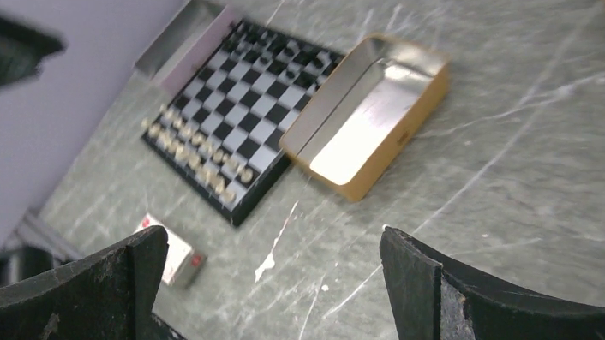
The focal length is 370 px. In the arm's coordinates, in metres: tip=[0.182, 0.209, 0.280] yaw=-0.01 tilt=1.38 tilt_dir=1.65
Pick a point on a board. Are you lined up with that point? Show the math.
Board: at (215, 132)
Where the gripper would land if it went straight down: (396, 328)
Error right in the picture ≈ -0.225 m
Error up in the picture ≈ 0.292 m
Picture right, in the arm's axes = (cos(yaw), sin(yaw)) = (cos(-0.01), sin(-0.01)) = (1.000, -0.010)
Picture up, in the arm's axes = (-sin(yaw), cos(yaw)) = (0.010, 1.000)
Move = error right × picture right + error up × picture up = -0.225 × (1.000, -0.010) + 0.292 × (0.010, 1.000) = (-0.222, 0.294) m
New position = tip + move = (0.182, 0.209) + (-0.222, 0.294) = (-0.040, 0.503) m
Distance to move = √((-0.222)² + 0.294²) = 0.368 m
Lined up (within 0.02 m)? 0.368 ≥ 0.02, so no
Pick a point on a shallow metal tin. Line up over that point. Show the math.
Shallow metal tin: at (364, 98)
Where the gripper would land if it went straight down: (396, 328)
Error right in the picture ≈ 0.000 m
Error up in the picture ≈ 0.286 m
Picture right, in the arm's axes = (cos(yaw), sin(yaw)) = (cos(-0.01), sin(-0.01)) = (1.000, -0.010)
Picture up, in the arm's axes = (-sin(yaw), cos(yaw)) = (0.010, 1.000)
Move = error right × picture right + error up × picture up = 0.000 × (1.000, -0.010) + 0.286 × (0.010, 1.000) = (0.003, 0.286) m
New position = tip + move = (0.182, 0.209) + (0.003, 0.286) = (0.185, 0.495) m
Distance to move = √(0.003² + 0.286²) = 0.286 m
Already lined up (within 0.02 m)? 0.286 ≥ 0.02, so no
